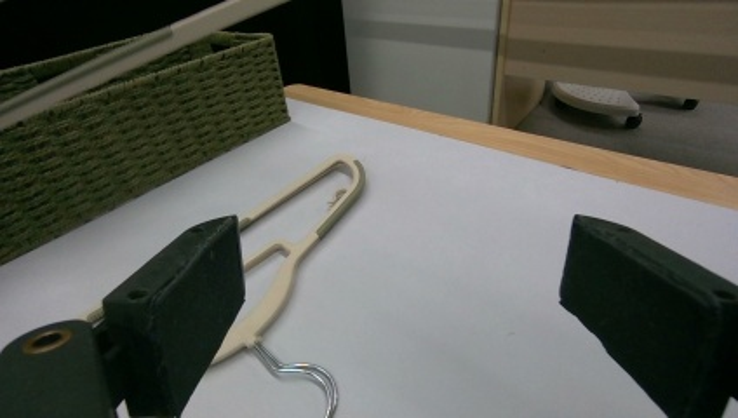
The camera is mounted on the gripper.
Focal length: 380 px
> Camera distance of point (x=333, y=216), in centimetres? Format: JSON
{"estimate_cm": 36}
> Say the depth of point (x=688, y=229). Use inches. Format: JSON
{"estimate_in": 12}
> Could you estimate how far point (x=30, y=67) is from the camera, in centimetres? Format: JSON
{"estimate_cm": 51}
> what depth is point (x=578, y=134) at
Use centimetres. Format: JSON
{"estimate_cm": 164}
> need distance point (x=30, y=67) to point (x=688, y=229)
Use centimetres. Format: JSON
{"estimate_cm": 77}
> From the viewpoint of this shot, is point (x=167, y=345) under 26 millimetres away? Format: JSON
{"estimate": false}
